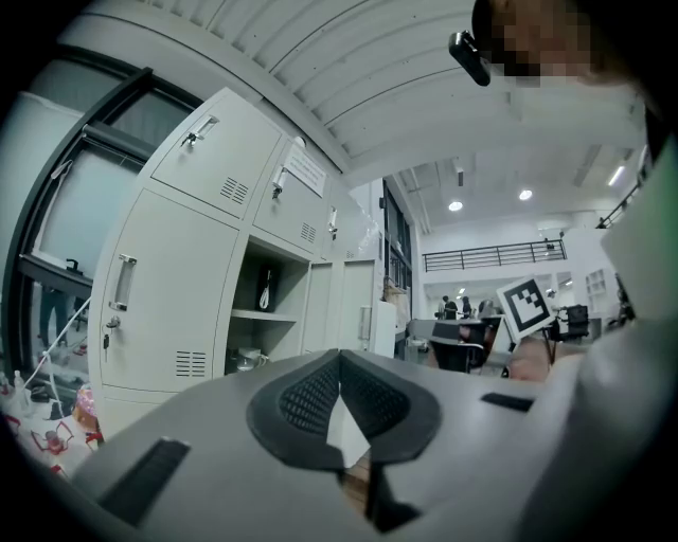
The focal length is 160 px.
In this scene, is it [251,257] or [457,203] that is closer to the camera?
[251,257]

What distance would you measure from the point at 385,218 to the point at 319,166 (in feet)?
10.632

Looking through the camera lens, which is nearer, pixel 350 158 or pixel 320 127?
pixel 320 127

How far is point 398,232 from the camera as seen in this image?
482.7 centimetres

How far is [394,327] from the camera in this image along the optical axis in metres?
1.141

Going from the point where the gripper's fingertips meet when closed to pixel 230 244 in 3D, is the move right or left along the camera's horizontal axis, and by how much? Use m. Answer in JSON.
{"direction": "left", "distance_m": 0.285}

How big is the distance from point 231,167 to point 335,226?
0.479 metres

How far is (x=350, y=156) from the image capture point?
5.416 feet

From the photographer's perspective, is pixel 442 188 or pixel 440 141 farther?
pixel 442 188

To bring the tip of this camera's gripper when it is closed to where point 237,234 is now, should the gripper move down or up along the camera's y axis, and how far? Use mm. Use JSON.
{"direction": "up", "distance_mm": 150}

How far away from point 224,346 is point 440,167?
225.22 inches

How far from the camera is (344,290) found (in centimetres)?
50.7

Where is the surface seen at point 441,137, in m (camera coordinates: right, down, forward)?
(0.903, -1.171, 1.008)

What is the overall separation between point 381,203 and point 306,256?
2.469 meters

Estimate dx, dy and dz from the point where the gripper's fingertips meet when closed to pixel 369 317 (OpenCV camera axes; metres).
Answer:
(0.081, 0.080, 0.333)

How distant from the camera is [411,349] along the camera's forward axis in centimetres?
181.0

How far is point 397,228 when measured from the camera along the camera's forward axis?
474.4cm

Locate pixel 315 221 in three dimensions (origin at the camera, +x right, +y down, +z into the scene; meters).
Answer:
(-0.092, -0.198, 0.627)

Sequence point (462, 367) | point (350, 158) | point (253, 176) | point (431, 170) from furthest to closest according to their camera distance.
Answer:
point (431, 170) → point (350, 158) → point (253, 176) → point (462, 367)

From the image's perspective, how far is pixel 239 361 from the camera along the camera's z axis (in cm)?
45.2

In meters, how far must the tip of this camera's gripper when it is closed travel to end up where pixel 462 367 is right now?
0.215

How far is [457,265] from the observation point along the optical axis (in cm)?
533.4

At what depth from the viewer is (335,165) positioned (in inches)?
63.48

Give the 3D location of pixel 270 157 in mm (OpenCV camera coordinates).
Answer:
(-236, -398, 467)

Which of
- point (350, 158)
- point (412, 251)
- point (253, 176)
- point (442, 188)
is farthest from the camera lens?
point (412, 251)

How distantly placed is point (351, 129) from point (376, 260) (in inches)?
65.70

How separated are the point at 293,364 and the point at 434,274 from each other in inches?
271.27
